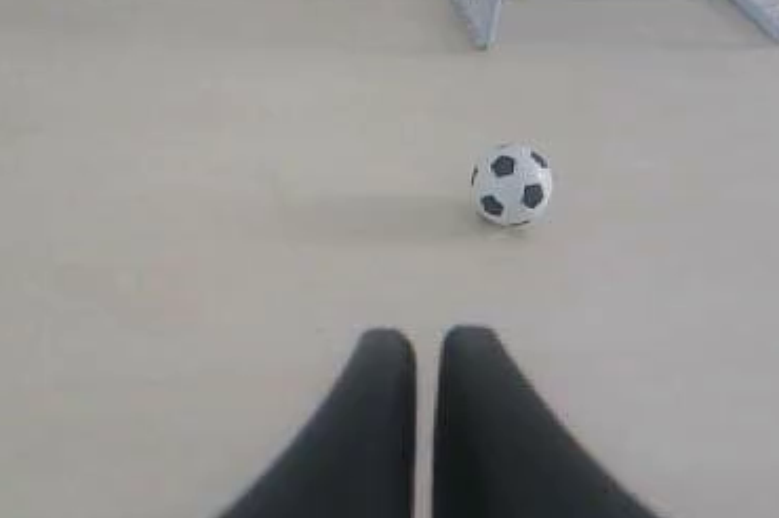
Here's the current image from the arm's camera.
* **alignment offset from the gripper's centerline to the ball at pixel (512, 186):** right: 3.3 cm and down: 8.4 cm
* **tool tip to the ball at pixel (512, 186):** 31.5 cm
